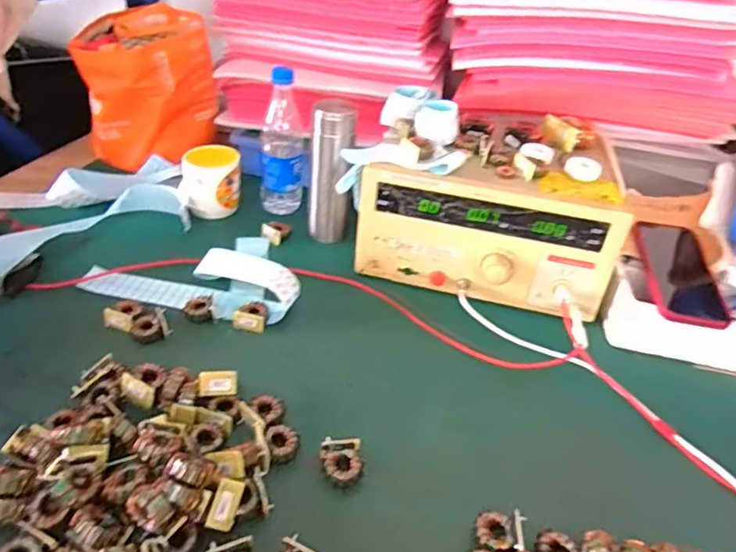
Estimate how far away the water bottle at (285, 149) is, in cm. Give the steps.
Edge pixels: (282, 66), (282, 215)
True span across the line of sight: about 23.1 cm
Span in the image = 215 - 66 = 149 px
Focal length: about 530 px
Depth = focal length * true span / span in the image = 530 * 23.1 / 149 = 82.2 cm
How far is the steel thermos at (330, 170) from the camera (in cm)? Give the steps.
Edge pixels: (336, 99), (326, 244)
True span across the line of sight: about 21.4 cm
Span in the image = sqrt((336 - 326)^2 + (244 - 99)^2) = 145 px
Depth = focal length * true span / span in the image = 530 * 21.4 / 145 = 78.2 cm
